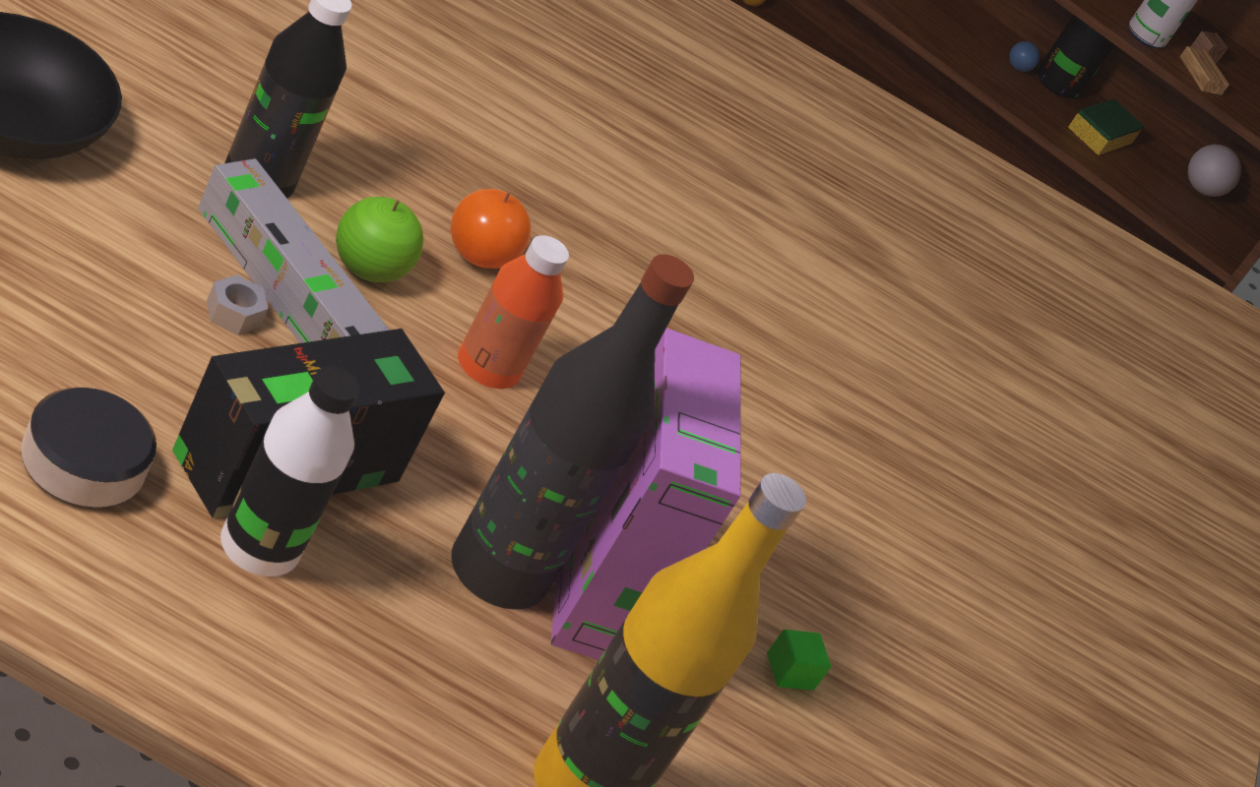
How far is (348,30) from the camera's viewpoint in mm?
2078

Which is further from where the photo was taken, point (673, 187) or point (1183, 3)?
point (1183, 3)

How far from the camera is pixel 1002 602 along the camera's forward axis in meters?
1.894

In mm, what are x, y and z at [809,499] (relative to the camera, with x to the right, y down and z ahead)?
(144, 85, 1885)

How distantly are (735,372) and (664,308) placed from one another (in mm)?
151

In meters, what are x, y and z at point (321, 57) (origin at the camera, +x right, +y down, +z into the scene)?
(-0.235, -0.256, 1.782)

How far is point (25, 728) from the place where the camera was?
233.9 cm

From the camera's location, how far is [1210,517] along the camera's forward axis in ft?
6.890

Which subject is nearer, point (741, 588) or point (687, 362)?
point (741, 588)

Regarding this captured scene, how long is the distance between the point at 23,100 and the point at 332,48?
0.251 m

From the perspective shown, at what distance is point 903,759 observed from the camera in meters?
1.719

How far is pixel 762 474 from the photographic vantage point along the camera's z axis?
1.882 meters

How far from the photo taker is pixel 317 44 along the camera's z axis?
5.832 ft

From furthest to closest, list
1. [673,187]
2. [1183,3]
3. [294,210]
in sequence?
[1183,3]
[673,187]
[294,210]

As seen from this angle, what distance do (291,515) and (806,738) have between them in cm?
41.5

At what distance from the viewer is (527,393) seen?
1.833 metres

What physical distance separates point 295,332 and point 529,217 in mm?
242
